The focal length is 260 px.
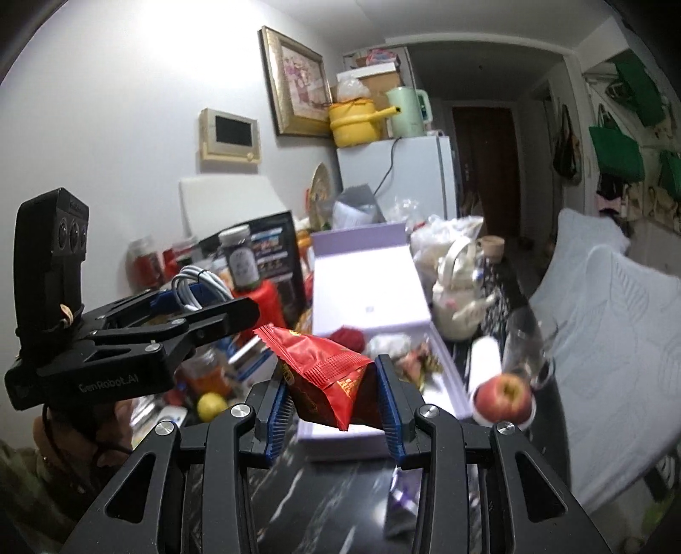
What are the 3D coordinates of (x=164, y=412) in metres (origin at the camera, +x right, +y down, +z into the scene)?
(-0.322, 0.229, 0.380)

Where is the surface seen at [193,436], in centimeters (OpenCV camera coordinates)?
(-4.4, 4.5, 6.3)

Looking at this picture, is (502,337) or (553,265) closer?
(502,337)

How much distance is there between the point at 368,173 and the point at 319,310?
810 mm

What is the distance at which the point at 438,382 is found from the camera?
392 millimetres

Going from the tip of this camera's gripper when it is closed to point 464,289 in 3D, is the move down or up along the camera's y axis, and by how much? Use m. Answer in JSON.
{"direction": "up", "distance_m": 0.039}

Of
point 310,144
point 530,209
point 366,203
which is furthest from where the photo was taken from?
point 530,209

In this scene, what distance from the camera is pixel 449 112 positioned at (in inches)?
110.18

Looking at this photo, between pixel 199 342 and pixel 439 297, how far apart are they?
0.431 m

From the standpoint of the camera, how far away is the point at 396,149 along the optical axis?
98.2 cm

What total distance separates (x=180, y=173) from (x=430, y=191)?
94.1 centimetres

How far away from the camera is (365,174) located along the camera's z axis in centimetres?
108.5

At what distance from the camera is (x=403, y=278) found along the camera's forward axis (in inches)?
21.16

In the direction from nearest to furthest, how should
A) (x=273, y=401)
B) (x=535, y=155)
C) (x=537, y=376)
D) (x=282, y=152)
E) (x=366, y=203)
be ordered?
(x=273, y=401) → (x=537, y=376) → (x=366, y=203) → (x=282, y=152) → (x=535, y=155)

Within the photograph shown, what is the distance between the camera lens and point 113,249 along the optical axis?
38.3 centimetres

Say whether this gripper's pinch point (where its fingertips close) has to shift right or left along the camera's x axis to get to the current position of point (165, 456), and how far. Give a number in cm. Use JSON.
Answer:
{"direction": "left", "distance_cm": 4.5}

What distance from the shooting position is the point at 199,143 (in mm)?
543

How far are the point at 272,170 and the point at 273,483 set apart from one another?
34.77 inches

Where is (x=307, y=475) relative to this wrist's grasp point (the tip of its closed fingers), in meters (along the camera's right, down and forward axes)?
(-0.037, 0.208, 0.154)

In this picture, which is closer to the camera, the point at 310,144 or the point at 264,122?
the point at 264,122

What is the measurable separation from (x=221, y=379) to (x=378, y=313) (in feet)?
1.032

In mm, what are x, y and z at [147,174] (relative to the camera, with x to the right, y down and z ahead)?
(-417, -258, 430)

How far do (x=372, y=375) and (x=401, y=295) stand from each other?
42.6cm

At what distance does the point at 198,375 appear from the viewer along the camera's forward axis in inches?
15.31

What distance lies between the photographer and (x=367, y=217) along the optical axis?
2.292 ft

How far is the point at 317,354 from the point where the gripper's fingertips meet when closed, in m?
0.034

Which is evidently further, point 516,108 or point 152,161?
point 516,108
